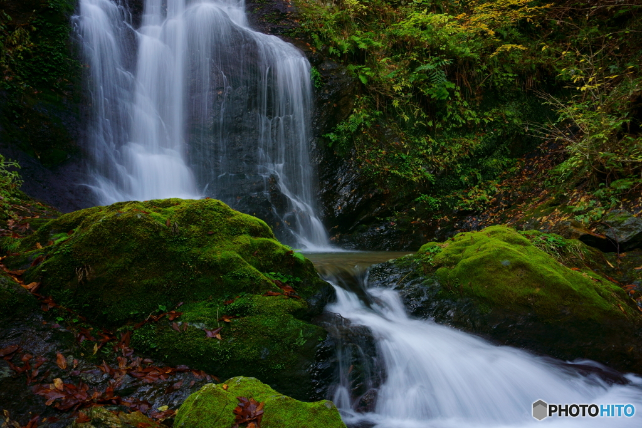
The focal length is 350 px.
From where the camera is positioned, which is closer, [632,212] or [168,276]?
[168,276]

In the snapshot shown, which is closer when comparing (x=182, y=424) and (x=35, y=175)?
(x=182, y=424)

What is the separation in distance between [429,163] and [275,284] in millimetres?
8050

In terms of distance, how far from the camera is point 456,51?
11.8 meters

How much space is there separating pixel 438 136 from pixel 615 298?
753 cm

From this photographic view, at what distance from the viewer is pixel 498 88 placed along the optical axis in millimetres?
12219

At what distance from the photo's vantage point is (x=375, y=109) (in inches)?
441

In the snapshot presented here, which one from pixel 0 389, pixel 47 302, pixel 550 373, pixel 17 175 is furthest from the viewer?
pixel 17 175

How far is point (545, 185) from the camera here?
9523 millimetres

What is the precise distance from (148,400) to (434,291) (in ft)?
12.8

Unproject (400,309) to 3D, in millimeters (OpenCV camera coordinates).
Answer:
(1176, 1413, 5227)

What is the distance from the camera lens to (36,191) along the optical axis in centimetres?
695

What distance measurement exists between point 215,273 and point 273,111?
782 cm

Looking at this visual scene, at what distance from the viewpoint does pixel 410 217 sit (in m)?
10.0

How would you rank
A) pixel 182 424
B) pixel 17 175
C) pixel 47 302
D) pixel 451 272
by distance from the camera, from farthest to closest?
pixel 17 175
pixel 451 272
pixel 47 302
pixel 182 424

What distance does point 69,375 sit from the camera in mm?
2842

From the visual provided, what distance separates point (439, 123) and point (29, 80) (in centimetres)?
1114

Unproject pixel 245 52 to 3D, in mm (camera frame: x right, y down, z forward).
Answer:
(-2336, -5001, 10898)

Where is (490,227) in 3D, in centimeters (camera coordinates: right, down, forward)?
(301, 25, 627)

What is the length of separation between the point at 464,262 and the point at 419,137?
22.6 ft

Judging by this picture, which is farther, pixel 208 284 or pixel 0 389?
pixel 208 284

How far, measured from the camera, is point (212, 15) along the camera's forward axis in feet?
38.1

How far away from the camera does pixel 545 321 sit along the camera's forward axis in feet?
14.9
